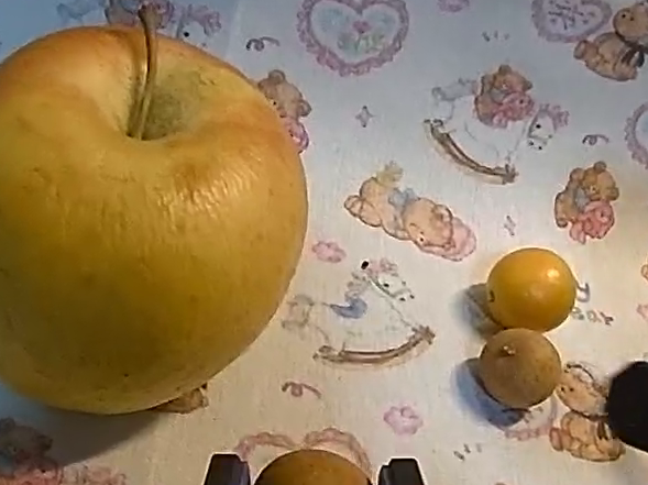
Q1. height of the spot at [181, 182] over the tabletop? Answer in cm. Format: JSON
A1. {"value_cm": 6.7}

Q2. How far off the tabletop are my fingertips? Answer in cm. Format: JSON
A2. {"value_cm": 3.1}

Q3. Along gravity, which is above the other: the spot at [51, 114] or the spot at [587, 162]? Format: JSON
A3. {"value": "spot at [51, 114]"}

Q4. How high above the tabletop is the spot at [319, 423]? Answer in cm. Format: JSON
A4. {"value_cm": 0.0}

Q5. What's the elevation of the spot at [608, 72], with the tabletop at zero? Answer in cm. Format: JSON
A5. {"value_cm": 6.8}

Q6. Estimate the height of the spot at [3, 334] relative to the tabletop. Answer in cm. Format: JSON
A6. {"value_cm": 4.1}

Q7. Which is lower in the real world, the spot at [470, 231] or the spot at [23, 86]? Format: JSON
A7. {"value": "spot at [470, 231]"}

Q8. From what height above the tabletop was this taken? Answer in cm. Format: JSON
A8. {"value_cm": 14.9}

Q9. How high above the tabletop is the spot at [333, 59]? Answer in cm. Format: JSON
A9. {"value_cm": 4.4}

